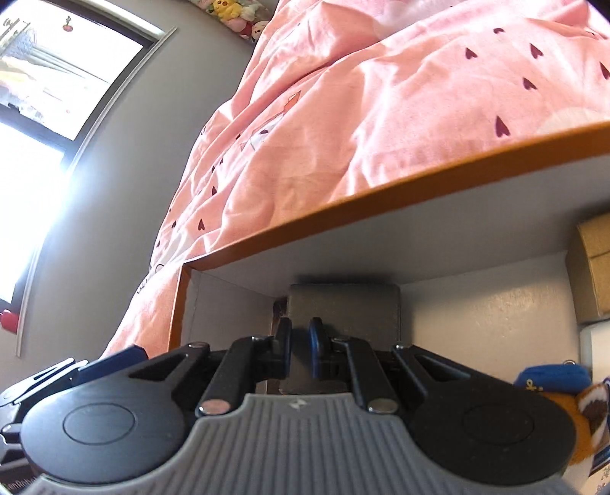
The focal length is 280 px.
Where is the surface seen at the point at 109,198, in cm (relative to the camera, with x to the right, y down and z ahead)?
(-84.8, -26.1, 105.5)

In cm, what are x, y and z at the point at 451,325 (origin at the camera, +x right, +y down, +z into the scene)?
(9.6, 4.4, 16.0)

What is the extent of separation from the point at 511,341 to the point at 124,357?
24.1 cm

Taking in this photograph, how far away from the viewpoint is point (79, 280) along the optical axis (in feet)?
3.17

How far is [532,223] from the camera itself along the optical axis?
9.8 centimetres

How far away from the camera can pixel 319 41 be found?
1.129 ft

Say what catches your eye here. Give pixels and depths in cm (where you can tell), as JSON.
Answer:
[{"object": "brown plush toy", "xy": [587, 411]}, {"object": "grey case", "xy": [343, 308], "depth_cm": 14.9}, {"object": "tan box", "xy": [593, 263]}, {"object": "blue pouch", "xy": [549, 375]}]

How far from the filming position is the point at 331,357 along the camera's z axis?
9.4cm

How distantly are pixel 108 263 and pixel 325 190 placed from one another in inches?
46.76

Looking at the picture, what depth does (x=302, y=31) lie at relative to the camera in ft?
1.14

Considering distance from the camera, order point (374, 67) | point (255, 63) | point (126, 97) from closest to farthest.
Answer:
point (374, 67) → point (255, 63) → point (126, 97)

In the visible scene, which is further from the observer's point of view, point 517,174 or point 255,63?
point 255,63

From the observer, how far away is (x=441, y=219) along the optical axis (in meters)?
0.11

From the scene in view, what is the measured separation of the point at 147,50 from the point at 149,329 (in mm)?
1732

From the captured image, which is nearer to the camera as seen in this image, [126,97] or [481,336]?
[481,336]

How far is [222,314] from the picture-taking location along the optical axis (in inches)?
7.91

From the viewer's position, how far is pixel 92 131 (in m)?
0.96

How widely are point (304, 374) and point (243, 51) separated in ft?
6.42
